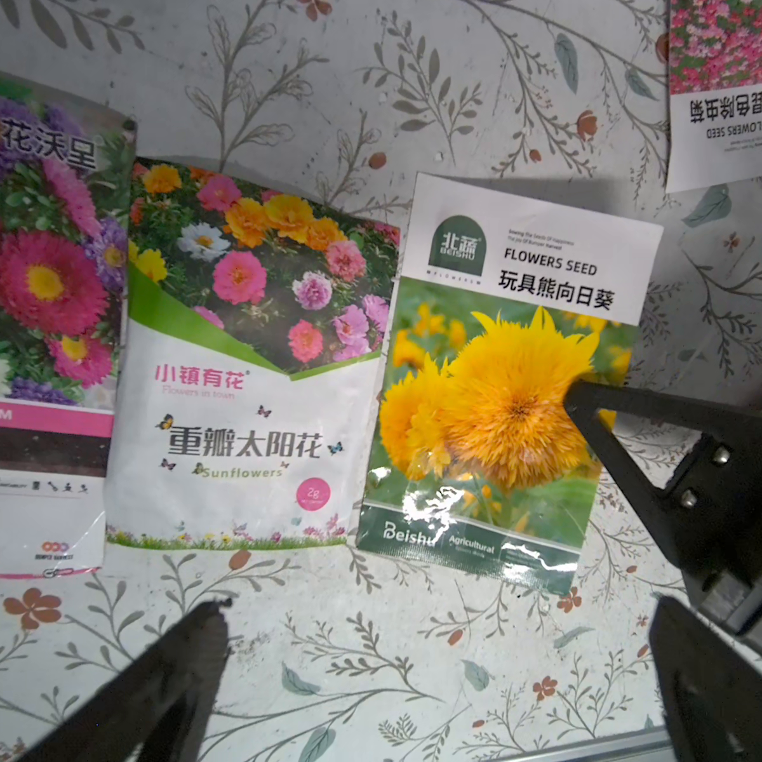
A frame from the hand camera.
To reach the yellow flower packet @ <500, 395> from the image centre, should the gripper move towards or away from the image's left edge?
away from
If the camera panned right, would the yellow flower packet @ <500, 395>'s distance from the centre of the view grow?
no
